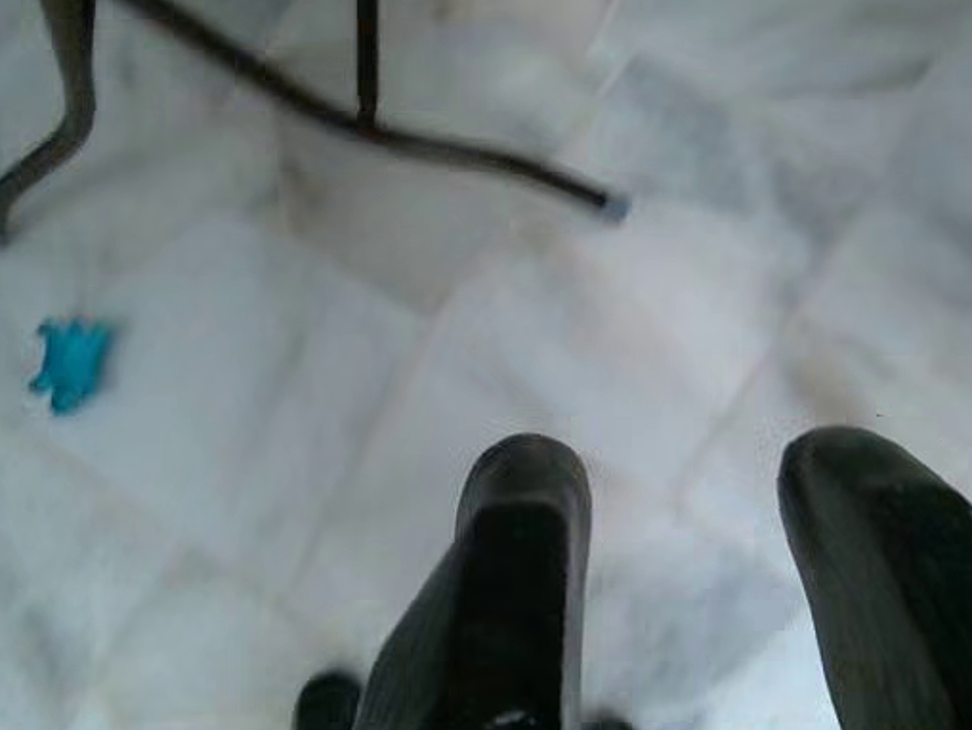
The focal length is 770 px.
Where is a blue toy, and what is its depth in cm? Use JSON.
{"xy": [77, 346], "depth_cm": 71.4}
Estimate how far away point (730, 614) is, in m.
0.66
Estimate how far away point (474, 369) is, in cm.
70.1
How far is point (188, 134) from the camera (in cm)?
81.6
